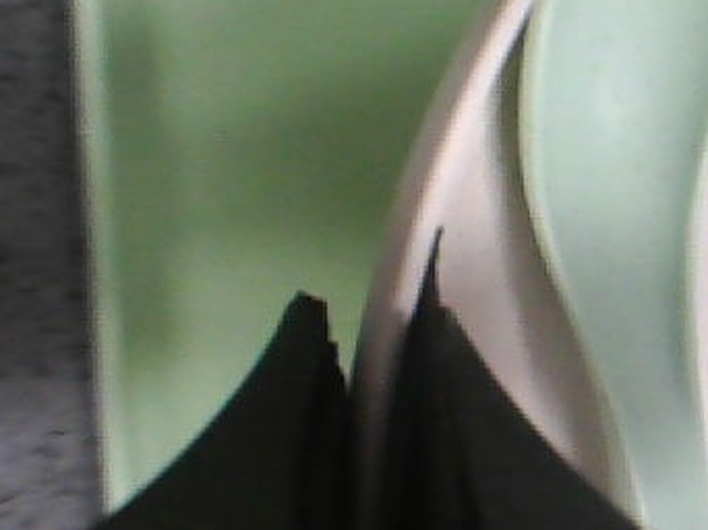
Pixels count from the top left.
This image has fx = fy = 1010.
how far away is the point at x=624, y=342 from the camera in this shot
About 0.162m
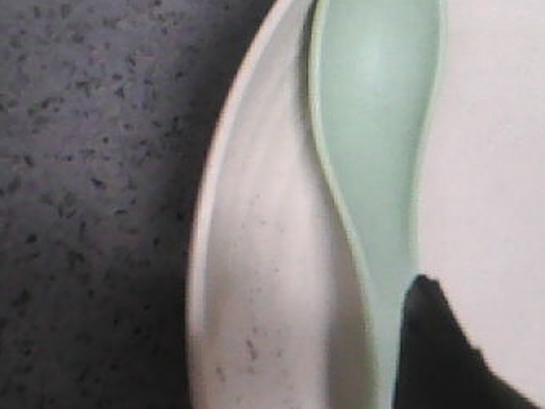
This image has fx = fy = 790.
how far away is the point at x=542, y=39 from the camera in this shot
About 0.242m
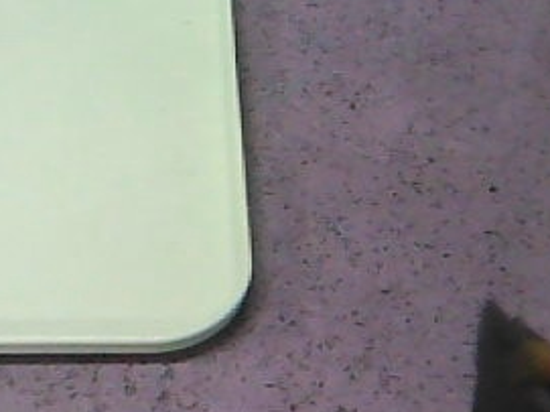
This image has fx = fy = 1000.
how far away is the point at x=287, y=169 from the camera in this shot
About 0.399m
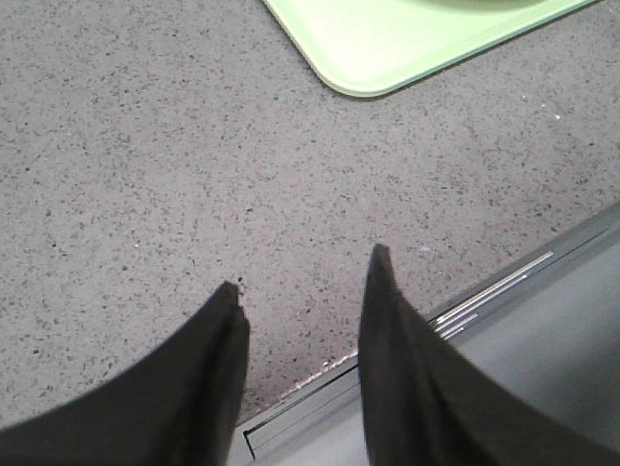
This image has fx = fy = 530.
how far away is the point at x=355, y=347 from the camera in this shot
About 0.271m
